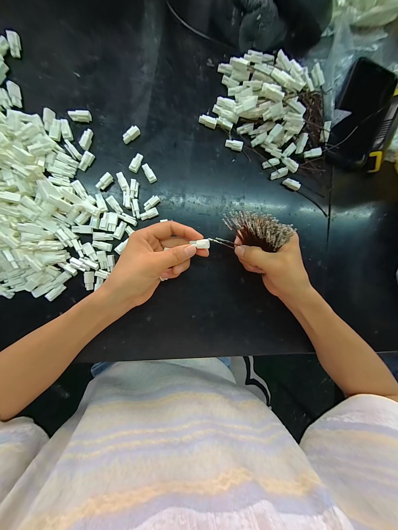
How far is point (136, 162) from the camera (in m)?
0.253
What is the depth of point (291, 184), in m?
0.282
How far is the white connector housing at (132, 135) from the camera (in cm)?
25.4
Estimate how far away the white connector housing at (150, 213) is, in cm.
26.3
